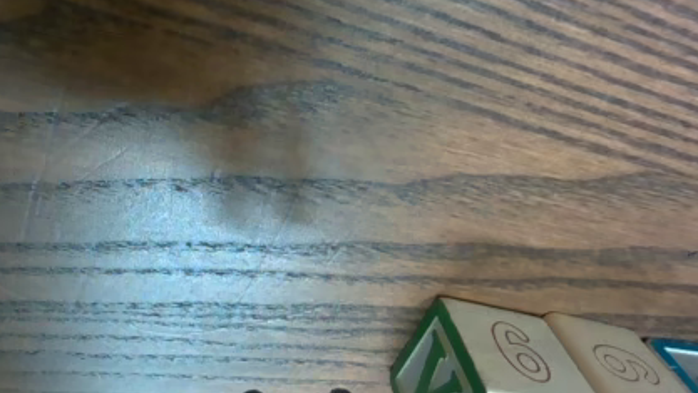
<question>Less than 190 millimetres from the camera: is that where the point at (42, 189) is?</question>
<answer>yes</answer>
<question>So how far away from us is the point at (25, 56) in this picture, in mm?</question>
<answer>about 86 millimetres</answer>
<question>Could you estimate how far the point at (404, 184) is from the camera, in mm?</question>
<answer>about 113 millimetres</answer>
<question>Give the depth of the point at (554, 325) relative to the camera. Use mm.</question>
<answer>about 138 millimetres</answer>
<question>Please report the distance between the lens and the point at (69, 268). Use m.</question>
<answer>about 0.108 metres</answer>
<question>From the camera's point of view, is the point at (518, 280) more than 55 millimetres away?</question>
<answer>yes</answer>
